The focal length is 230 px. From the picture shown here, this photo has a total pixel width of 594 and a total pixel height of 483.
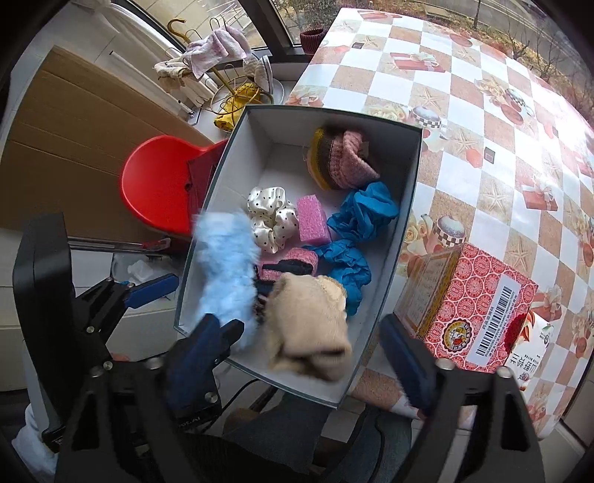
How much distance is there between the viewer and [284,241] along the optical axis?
0.941 feet

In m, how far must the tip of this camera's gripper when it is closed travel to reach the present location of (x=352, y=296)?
0.119

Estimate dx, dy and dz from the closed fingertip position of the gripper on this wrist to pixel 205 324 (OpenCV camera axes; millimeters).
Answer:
(-46, -3, -30)

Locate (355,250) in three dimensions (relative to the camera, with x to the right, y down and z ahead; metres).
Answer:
(0.064, -0.004, 0.255)

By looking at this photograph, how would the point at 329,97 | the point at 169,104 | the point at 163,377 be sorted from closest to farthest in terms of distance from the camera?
the point at 163,377 < the point at 329,97 < the point at 169,104

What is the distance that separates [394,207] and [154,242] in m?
0.942

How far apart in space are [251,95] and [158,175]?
654 mm

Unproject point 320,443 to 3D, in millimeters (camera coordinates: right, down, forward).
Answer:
(51, 445, 403)

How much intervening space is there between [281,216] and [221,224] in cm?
7.4

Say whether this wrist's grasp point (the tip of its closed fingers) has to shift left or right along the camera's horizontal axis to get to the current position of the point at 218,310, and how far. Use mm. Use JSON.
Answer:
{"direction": "left", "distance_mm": 79}

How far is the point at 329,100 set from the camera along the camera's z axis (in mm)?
305

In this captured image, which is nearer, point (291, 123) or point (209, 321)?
point (209, 321)

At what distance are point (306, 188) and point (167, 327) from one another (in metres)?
1.064

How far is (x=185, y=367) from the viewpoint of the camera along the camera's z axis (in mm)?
74

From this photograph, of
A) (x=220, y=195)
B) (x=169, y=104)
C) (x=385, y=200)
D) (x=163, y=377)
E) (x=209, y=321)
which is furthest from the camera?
(x=169, y=104)

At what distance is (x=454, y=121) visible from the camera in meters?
0.248

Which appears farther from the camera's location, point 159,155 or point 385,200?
point 159,155

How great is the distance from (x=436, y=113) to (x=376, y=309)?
30.7 centimetres

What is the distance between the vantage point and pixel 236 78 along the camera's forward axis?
86.4 centimetres

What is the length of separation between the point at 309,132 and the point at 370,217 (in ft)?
0.458

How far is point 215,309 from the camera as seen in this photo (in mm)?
208

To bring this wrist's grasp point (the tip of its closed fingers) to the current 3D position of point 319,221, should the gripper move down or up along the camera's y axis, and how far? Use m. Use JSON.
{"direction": "up", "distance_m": 0.069}

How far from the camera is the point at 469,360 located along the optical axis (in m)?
0.109

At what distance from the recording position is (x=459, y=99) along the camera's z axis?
24.3 centimetres

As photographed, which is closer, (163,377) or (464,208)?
(163,377)

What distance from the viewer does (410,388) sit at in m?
0.069

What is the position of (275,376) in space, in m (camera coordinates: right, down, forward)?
(-0.025, 0.126, 0.210)
